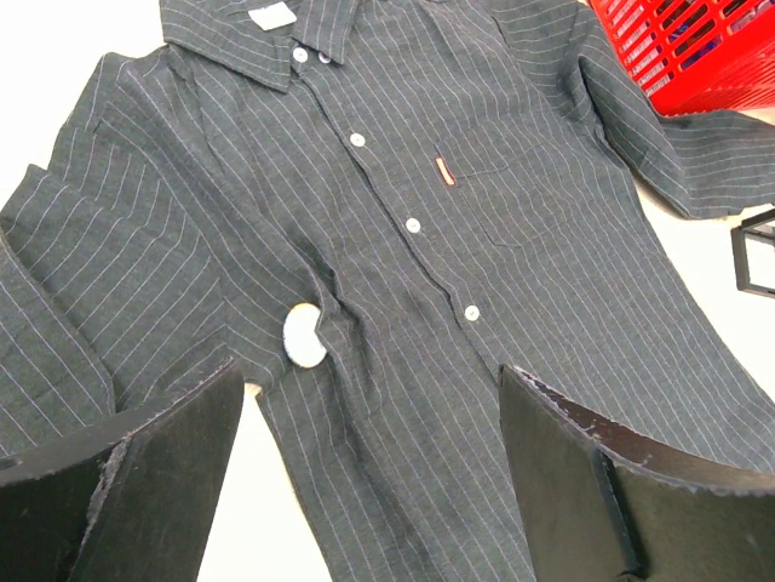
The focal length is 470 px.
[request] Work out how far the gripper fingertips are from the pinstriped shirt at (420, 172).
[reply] Around 27 centimeters to the pinstriped shirt at (420, 172).
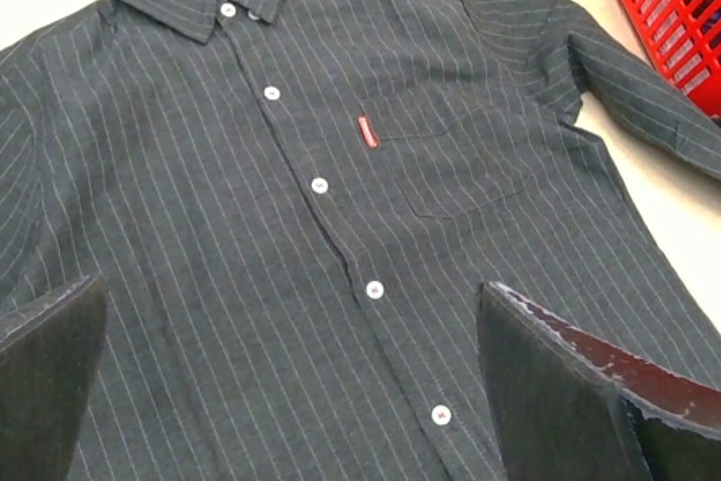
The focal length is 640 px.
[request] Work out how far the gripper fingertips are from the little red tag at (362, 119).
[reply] Around 35 centimeters to the little red tag at (362, 119).
